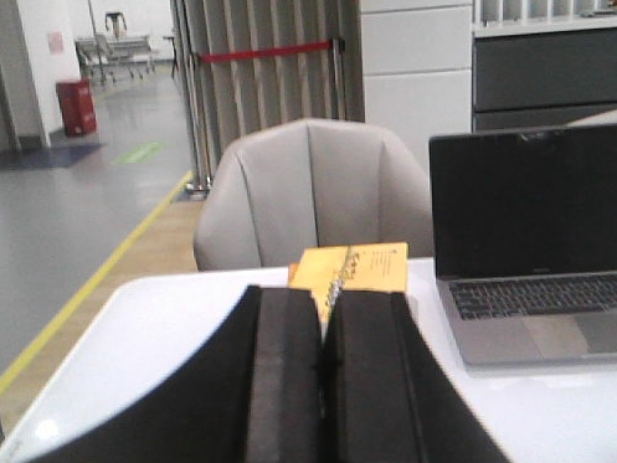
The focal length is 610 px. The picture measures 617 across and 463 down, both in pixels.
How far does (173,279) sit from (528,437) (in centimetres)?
58.0

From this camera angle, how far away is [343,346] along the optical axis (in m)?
0.096

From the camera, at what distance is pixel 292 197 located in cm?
120.8

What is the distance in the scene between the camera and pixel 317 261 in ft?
2.716

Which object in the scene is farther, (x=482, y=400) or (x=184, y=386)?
(x=482, y=400)

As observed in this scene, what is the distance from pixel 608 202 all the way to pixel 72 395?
0.720 meters

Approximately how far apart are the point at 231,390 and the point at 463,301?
2.462ft

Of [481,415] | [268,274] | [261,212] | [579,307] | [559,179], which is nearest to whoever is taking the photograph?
[481,415]

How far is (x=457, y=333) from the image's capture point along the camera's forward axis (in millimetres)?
731

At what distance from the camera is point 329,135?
4.005 feet

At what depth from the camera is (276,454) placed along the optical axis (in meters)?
0.077

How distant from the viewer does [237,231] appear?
1.160 m

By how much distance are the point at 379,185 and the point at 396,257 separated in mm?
404

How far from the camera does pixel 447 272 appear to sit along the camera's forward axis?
0.862m

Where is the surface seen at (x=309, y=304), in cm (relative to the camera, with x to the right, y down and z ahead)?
(0.0, 1.3, 11.3)

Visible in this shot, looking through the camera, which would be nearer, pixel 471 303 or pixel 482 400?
pixel 482 400

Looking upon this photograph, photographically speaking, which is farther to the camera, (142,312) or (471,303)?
(142,312)

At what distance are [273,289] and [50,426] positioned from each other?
2.052ft

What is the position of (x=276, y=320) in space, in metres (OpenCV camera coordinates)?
(-0.006, 0.015, 0.106)

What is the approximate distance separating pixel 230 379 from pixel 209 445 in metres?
0.015

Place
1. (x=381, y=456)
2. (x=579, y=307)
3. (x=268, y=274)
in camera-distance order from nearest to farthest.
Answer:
(x=381, y=456) → (x=579, y=307) → (x=268, y=274)

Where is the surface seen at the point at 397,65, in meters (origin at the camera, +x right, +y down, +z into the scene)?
(0.479, -0.891, 3.207)

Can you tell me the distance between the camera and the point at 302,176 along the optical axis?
3.972 ft
